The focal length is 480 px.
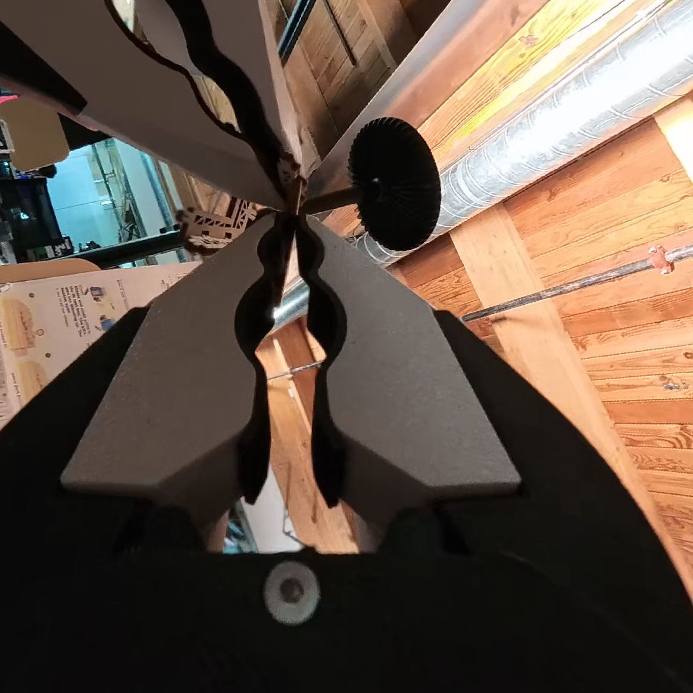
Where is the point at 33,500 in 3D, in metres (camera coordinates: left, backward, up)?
(0.041, -0.062, -0.019)

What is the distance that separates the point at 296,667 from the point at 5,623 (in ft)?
0.095

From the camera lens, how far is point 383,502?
0.243ft

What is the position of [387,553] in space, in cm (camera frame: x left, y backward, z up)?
(-0.4, -6.1, -2.2)

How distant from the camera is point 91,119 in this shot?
0.099 metres

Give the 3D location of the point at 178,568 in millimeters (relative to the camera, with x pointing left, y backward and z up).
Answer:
(19, -55, -23)

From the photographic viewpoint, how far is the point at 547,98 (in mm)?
1680

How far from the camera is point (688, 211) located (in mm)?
2225

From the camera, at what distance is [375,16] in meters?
2.810

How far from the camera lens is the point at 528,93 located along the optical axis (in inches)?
78.49

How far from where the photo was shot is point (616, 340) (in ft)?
9.179

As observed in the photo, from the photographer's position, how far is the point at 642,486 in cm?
306.7

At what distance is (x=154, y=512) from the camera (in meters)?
0.063
